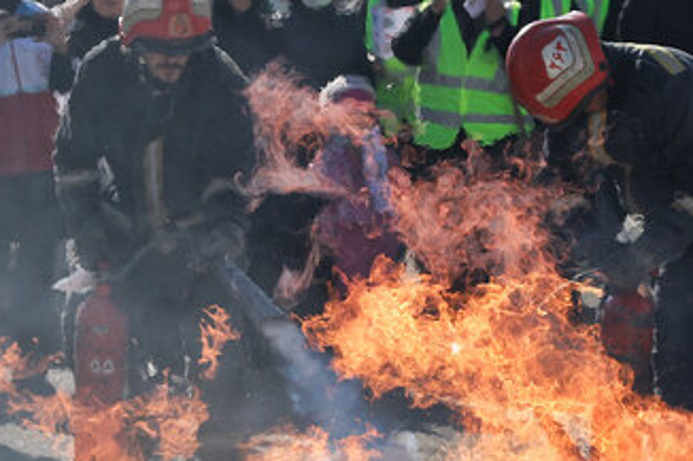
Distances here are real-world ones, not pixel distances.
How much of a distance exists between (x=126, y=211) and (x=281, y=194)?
7.51 ft

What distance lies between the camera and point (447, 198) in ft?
29.4

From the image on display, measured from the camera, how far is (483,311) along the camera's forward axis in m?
6.43

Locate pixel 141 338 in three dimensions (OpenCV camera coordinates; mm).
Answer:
(-818, 433, 7241)

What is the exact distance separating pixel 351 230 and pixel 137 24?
2.56 metres

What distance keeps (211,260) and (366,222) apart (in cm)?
226

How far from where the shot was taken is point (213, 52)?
7017 mm

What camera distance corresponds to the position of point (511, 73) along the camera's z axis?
19.9ft

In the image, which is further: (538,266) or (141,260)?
(538,266)

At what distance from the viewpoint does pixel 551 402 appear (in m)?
6.01

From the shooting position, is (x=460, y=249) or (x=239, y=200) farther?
(x=460, y=249)

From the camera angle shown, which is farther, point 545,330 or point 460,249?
point 460,249

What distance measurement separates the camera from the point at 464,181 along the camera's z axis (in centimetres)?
899

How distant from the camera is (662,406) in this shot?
22.0 ft

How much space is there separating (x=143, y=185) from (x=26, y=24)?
2193 mm

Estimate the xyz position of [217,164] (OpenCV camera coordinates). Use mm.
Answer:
(-492, -252, 6965)

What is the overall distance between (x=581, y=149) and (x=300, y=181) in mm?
2906

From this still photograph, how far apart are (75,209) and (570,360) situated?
6.36 feet

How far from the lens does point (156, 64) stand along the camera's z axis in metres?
6.81

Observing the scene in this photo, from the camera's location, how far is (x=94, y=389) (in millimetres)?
6765

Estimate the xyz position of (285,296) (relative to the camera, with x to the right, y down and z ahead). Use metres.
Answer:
(-0.30, 0.33, 9.03)
